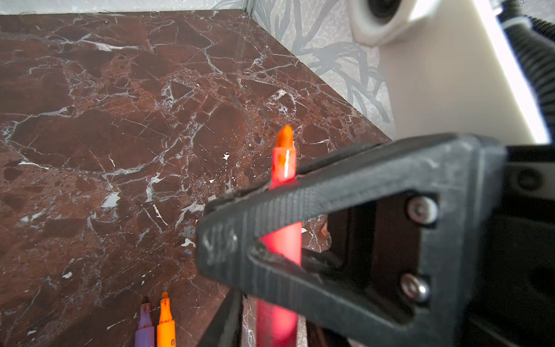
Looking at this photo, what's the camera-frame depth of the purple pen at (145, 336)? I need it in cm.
Around 18.4 cm.

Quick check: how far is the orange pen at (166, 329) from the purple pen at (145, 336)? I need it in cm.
Just about 1.7 cm.

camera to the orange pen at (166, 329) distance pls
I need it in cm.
19.1 cm or so.

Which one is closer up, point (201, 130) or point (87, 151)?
Should be point (87, 151).

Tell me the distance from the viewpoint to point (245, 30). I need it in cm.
Somewhere near 59.6 cm.

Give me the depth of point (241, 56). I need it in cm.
Roughly 51.8 cm from the viewpoint.

